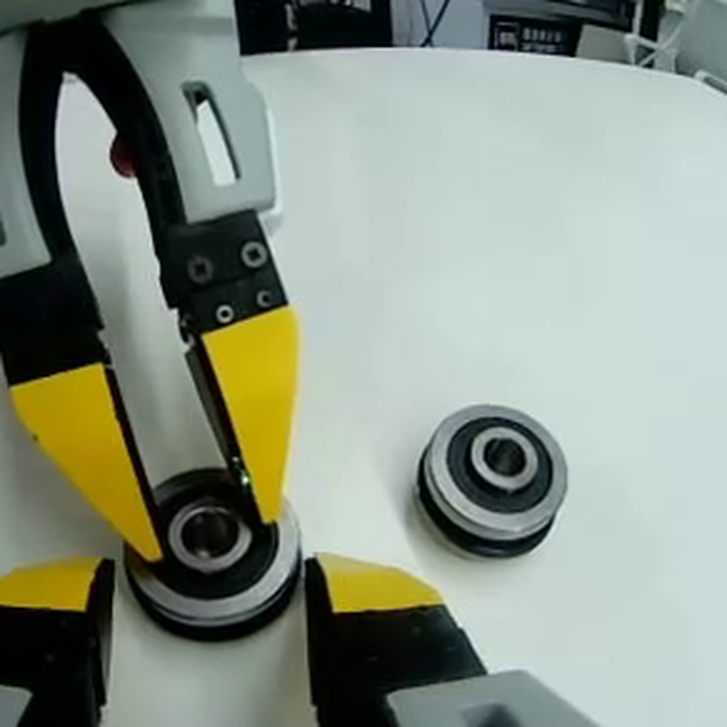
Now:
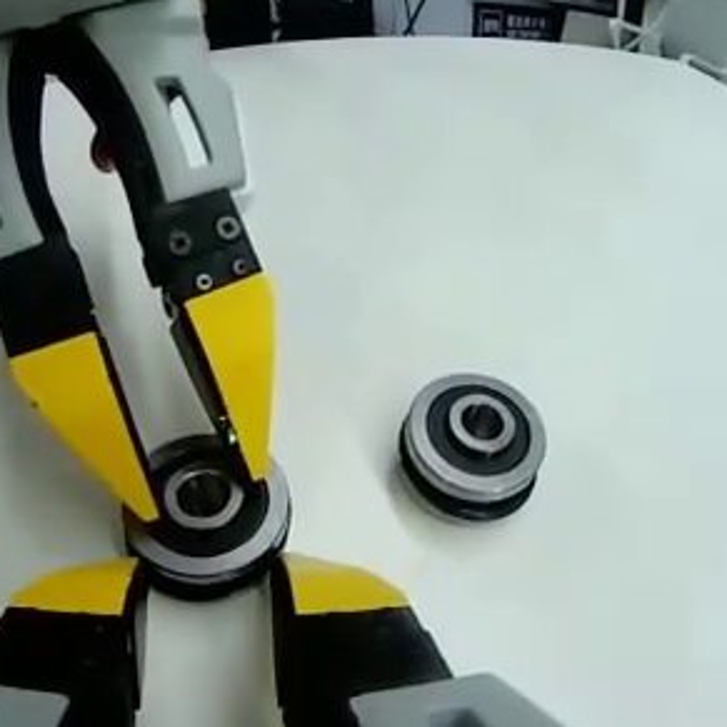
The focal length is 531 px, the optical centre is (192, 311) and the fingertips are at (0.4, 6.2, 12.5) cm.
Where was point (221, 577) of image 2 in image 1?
[225, 621]
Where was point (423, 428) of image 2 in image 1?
[443, 461]
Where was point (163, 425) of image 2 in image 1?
[172, 457]
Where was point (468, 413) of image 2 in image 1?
[490, 447]
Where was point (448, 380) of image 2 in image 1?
[471, 412]
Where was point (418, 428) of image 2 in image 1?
[438, 460]
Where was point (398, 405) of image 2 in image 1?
[418, 434]
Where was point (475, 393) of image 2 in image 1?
[498, 426]
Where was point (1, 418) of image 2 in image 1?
[2, 442]
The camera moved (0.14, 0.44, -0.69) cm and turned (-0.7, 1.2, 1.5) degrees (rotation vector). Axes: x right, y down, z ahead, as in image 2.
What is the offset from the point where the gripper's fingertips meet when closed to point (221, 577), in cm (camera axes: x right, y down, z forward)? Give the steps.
Match in image 1: (225, 621)
Lens distortion: too large to triangulate
Depth ~ 11.1 cm
Right of the camera ~ 0.7 cm
Down from the camera ~ 6.1 cm
Offset = (right, down, depth) - fingertips = (0.7, 6.1, 11.1) - (0.4, 6.2, 12.5) = (0.3, -0.1, -1.4) cm
Between the fingers? yes
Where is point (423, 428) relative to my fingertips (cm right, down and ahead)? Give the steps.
Match in image 1: (443, 461)
Lens distortion: too large to triangulate
Depth ~ 13.1 cm
Right of the camera ~ 6.2 cm
Down from the camera ~ 3.1 cm
Offset = (right, down, depth) - fingertips = (6.2, 3.1, 13.1) - (0.4, 6.2, 12.5) = (5.8, -3.1, 0.6) cm
Between the fingers? no
